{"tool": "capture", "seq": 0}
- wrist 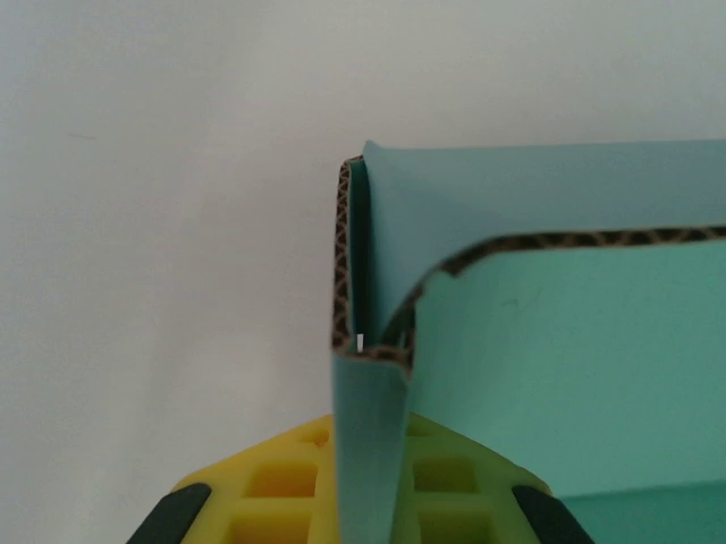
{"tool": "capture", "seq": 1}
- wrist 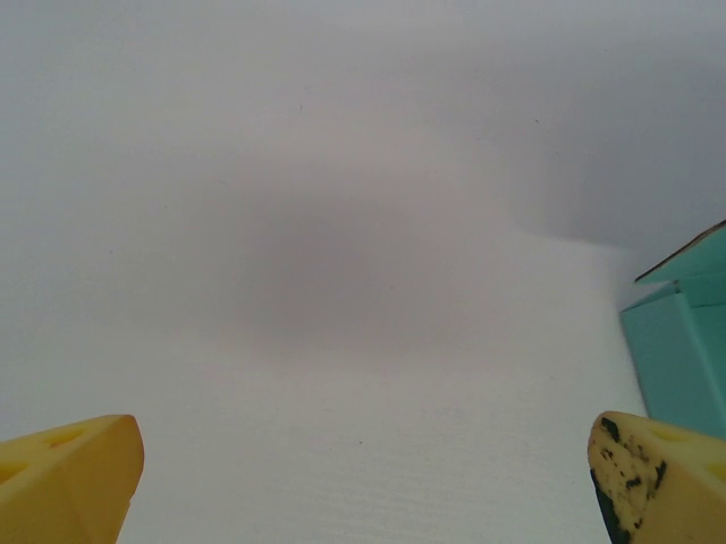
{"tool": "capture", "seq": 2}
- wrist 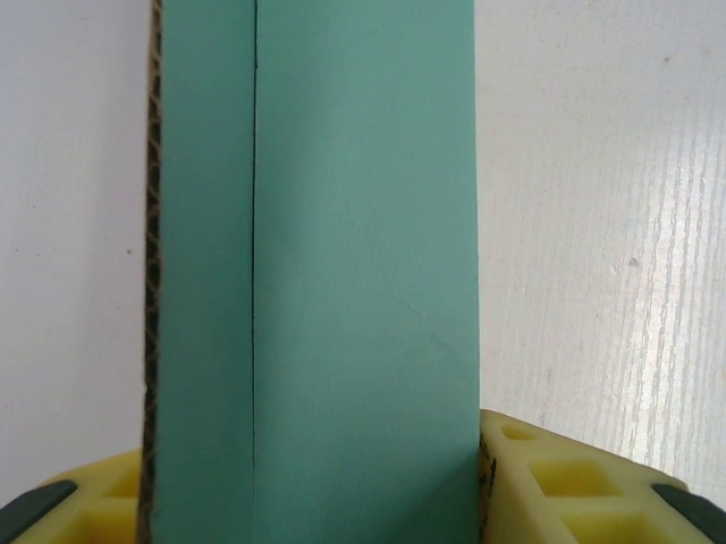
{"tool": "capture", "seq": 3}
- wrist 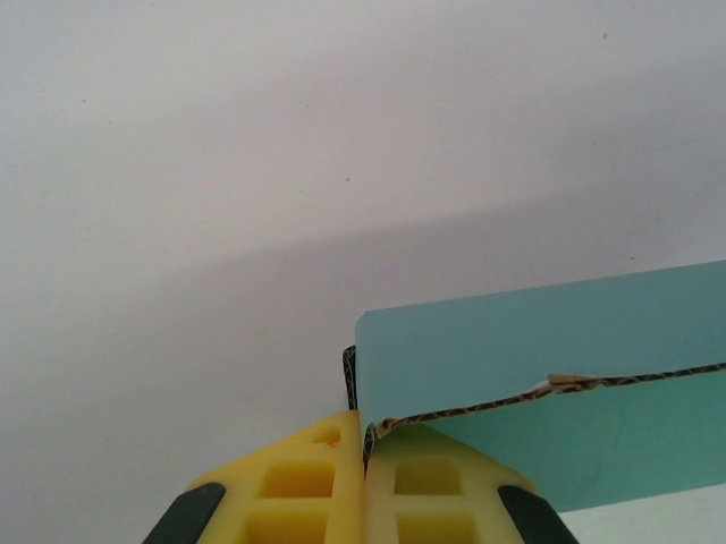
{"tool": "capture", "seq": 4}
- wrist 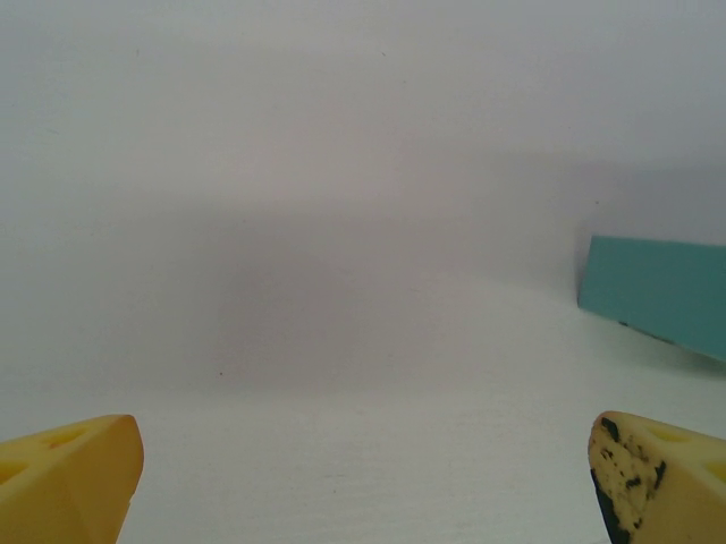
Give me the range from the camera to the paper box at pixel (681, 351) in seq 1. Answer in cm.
Around 20 cm.
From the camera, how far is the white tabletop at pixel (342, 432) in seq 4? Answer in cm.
Around 20 cm.
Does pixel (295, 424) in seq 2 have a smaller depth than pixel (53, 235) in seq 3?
Yes.
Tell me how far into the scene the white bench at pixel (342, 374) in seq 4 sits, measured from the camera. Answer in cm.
Around 21 cm.
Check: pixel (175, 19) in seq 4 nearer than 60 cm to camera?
Yes.
